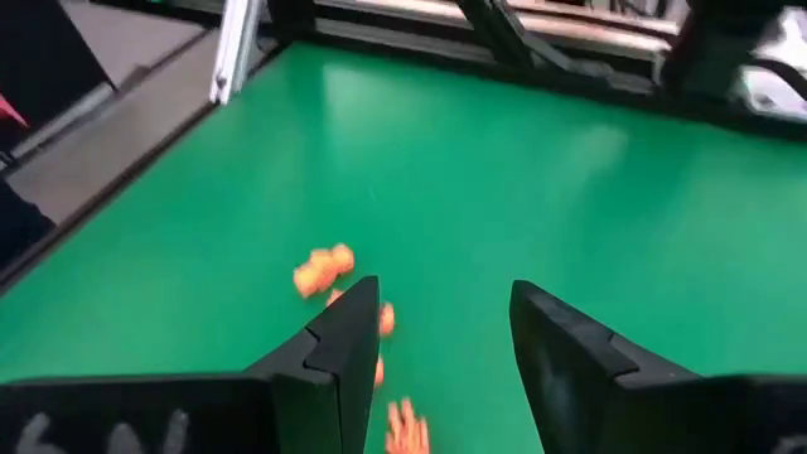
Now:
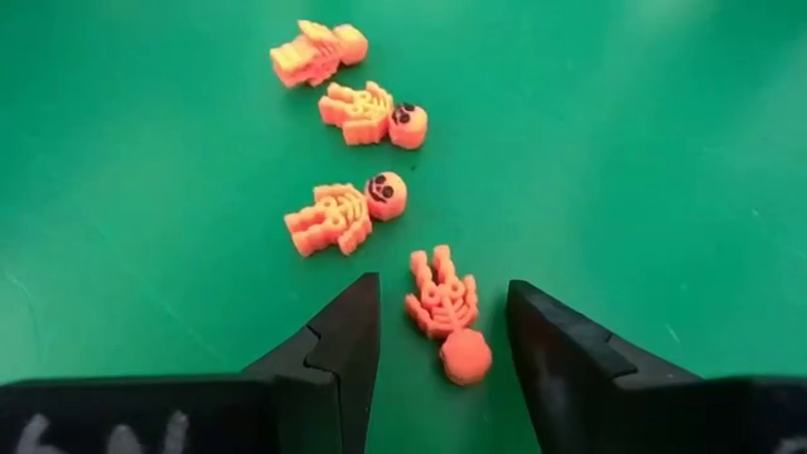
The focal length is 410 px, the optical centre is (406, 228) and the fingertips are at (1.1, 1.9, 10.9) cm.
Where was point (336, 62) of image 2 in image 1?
[334, 274]
